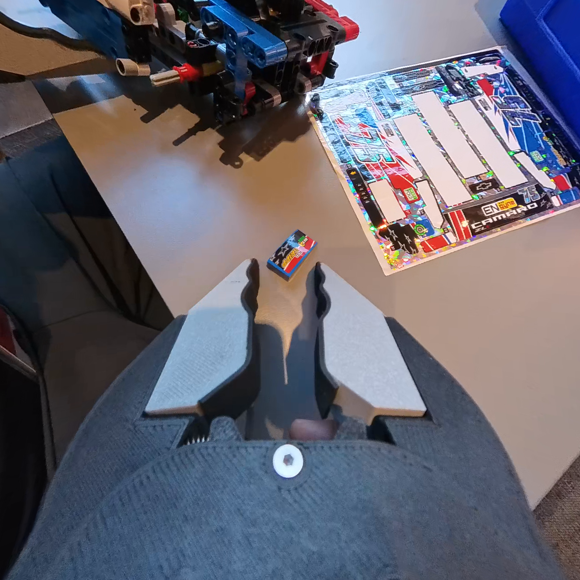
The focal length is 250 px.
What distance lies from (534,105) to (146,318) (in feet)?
1.528

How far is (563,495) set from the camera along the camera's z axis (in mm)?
746

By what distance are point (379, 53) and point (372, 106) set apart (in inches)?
2.35

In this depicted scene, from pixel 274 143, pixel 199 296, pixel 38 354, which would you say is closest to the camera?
pixel 199 296

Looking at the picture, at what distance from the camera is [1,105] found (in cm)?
95.4

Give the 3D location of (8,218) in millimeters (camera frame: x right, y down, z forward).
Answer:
(-282, -71, 247)

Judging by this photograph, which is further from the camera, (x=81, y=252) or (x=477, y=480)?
(x=81, y=252)

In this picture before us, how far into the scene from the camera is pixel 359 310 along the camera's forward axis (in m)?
0.098

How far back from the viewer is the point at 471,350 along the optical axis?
150mm

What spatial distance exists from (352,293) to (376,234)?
7.6cm

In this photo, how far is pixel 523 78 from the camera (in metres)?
0.218

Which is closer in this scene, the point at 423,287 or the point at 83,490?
the point at 83,490

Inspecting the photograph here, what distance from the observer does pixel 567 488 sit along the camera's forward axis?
75.1cm

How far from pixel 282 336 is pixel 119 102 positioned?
20.2 centimetres

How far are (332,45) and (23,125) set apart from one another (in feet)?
4.594

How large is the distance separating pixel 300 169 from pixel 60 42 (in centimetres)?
15.5

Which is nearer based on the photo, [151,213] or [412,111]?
[151,213]

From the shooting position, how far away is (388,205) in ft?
0.565

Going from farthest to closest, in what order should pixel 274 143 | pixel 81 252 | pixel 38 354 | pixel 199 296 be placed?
pixel 81 252
pixel 38 354
pixel 274 143
pixel 199 296

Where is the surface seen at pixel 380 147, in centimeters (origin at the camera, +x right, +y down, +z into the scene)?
(6.7, -10.6, 18.6)

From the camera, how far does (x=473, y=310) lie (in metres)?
0.157

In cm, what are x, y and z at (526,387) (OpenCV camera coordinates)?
(13.6, 5.6, 14.6)

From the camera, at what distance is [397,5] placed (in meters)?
0.232
